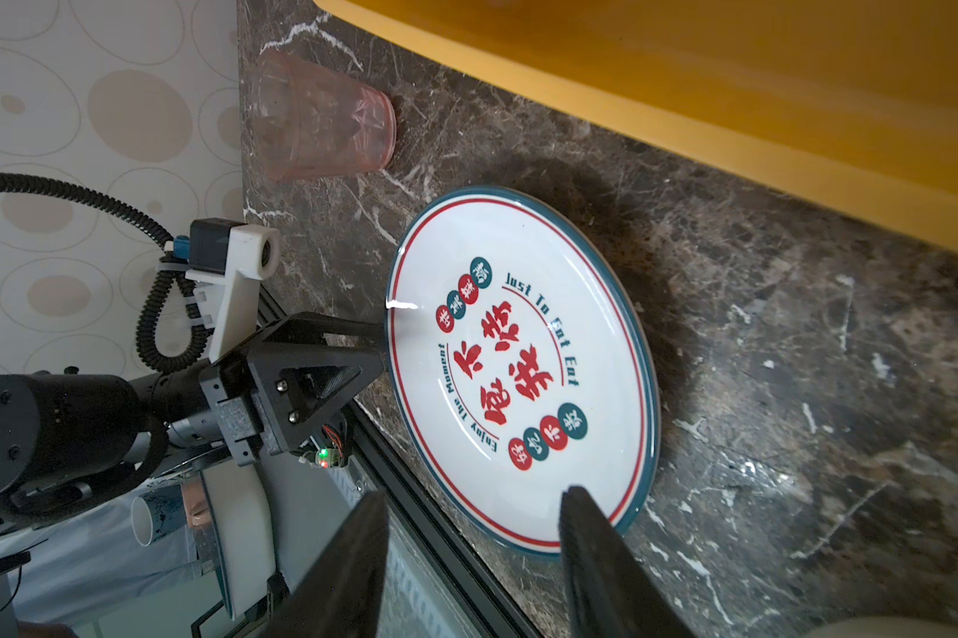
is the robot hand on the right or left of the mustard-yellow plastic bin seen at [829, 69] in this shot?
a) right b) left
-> b
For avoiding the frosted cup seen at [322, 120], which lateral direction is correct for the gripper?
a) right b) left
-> a
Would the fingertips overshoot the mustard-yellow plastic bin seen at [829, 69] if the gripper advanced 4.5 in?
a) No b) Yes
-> b
